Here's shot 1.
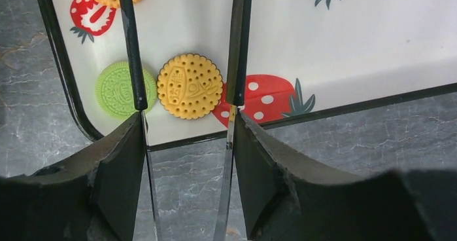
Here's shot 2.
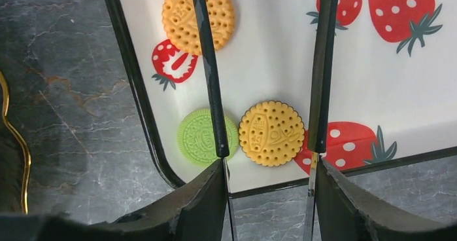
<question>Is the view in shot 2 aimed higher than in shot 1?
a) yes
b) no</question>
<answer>a</answer>
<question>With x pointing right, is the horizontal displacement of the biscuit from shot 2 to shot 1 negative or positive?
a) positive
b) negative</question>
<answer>b</answer>
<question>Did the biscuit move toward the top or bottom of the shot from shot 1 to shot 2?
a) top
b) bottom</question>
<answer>b</answer>
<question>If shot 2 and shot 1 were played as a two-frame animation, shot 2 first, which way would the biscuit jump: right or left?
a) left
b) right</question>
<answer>a</answer>
